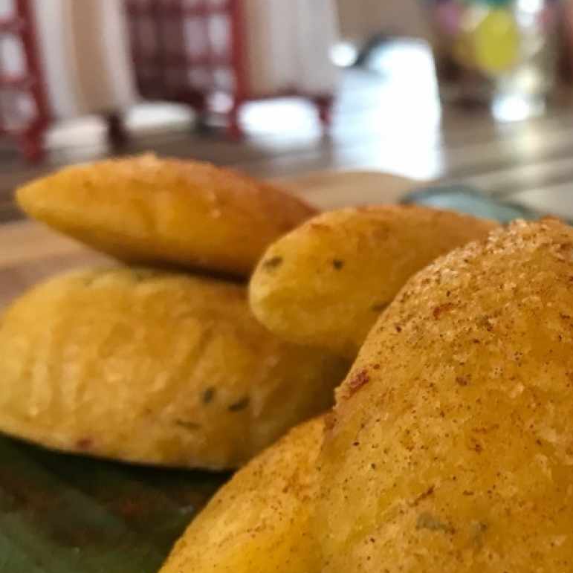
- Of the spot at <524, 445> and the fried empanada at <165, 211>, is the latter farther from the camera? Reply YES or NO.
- YES
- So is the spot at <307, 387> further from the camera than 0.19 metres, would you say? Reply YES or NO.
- YES
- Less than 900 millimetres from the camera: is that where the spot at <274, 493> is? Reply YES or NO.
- YES
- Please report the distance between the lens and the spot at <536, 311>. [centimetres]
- That's 39.3 centimetres.
